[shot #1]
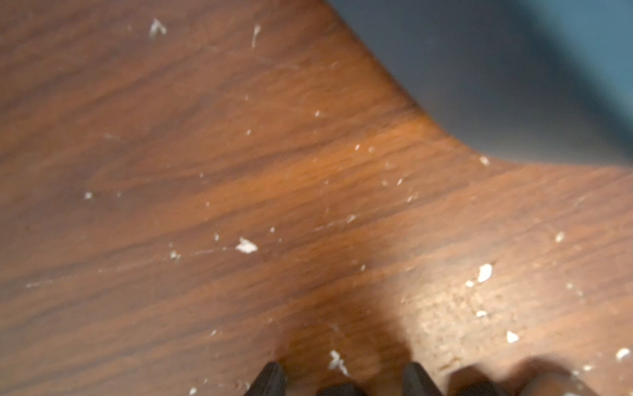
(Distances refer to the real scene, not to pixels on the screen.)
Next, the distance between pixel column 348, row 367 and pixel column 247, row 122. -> Roughly 0.083 metres
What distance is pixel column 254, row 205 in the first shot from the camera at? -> Roughly 0.089 metres
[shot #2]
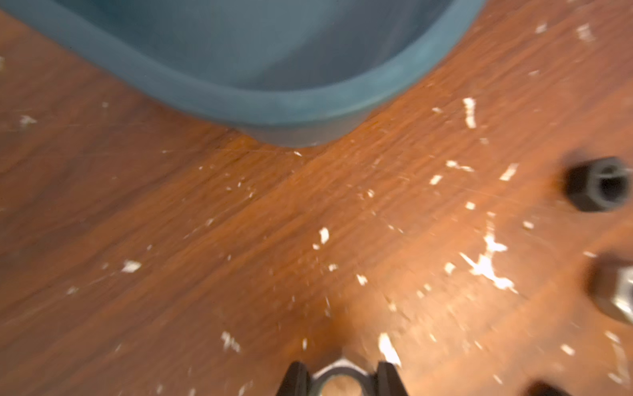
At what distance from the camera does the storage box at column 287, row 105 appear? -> Roughly 0.053 metres
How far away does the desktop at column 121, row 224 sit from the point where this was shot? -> Roughly 0.118 metres
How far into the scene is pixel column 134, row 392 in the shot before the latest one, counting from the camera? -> Roughly 0.098 metres
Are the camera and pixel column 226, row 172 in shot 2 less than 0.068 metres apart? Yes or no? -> No
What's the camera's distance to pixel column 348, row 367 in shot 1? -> Roughly 0.090 metres
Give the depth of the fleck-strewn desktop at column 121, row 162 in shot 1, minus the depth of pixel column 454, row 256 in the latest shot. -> -0.025 metres
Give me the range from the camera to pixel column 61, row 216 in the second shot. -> Roughly 0.118 metres
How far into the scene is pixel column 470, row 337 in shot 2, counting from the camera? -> Roughly 0.115 metres
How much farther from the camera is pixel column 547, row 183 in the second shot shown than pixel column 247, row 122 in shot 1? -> 0.031 metres
